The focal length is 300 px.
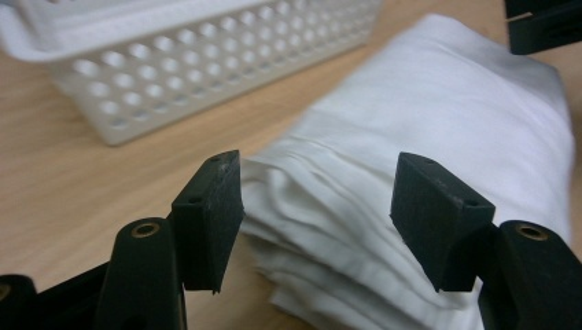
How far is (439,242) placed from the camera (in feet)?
0.249

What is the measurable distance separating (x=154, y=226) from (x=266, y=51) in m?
0.201

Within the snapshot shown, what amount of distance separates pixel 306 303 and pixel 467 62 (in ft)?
0.608

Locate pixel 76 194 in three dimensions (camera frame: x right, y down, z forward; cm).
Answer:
(-14.3, 1.9, 19.6)

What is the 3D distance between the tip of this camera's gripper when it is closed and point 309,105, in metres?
0.158

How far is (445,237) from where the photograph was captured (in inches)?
2.91

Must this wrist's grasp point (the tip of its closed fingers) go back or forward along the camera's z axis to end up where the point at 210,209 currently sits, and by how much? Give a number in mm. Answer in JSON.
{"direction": "back", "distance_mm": 42}

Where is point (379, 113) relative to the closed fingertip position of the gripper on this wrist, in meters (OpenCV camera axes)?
(0.041, -0.037, 0.057)

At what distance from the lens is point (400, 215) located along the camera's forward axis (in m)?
0.096

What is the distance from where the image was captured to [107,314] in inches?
1.87

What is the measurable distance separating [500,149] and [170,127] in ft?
0.730

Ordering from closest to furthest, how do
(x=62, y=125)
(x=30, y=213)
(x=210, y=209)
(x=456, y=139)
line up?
(x=210, y=209), (x=456, y=139), (x=30, y=213), (x=62, y=125)

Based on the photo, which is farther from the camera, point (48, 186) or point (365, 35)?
point (365, 35)

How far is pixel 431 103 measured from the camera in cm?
17.5

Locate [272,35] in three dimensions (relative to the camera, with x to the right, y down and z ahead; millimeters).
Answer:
(-14, -101, 231)

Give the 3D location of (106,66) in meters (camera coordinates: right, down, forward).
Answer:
(-0.106, -0.057, 0.170)

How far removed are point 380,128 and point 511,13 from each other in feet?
0.543

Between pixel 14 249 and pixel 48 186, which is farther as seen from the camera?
pixel 48 186

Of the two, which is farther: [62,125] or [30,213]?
[62,125]

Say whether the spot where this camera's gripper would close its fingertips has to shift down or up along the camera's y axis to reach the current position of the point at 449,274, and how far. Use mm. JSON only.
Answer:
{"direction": "down", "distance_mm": 20}

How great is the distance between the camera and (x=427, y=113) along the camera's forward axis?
170 millimetres

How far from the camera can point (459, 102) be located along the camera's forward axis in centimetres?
17.7

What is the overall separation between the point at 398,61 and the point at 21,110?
29.0cm

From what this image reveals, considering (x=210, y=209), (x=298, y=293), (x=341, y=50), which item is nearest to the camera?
(x=210, y=209)

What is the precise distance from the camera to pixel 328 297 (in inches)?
4.91

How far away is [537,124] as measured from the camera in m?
0.178

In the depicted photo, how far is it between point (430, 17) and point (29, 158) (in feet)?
1.047
